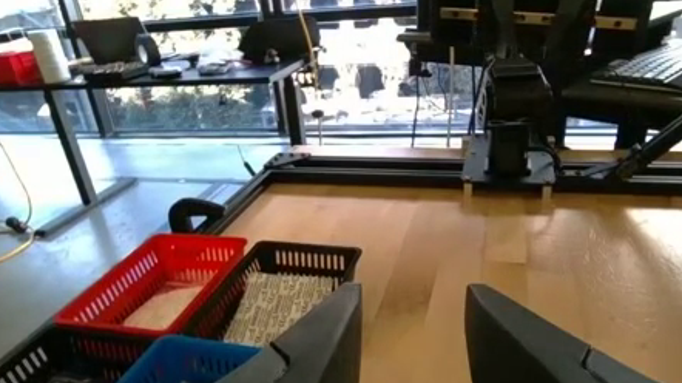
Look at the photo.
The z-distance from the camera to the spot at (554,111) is 0.913 meters.
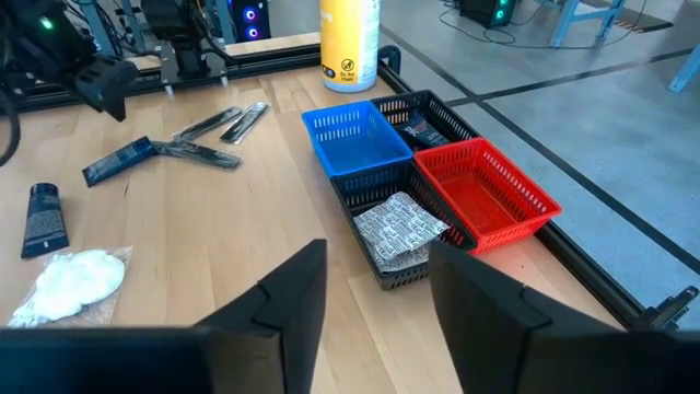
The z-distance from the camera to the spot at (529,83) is 2.493 meters.
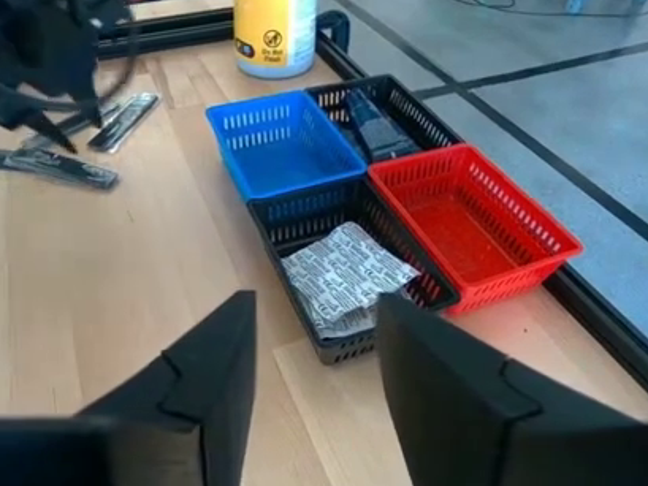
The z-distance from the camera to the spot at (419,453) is 0.087 meters.
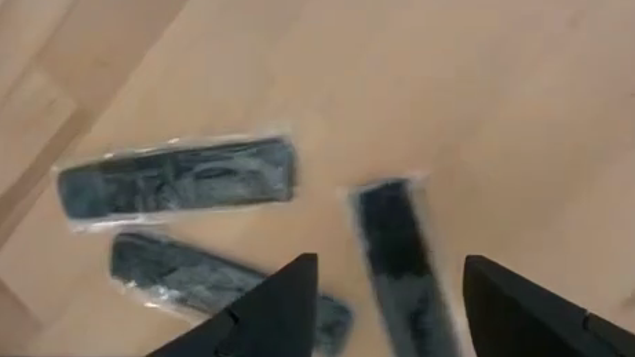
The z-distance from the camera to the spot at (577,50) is 0.179 meters.
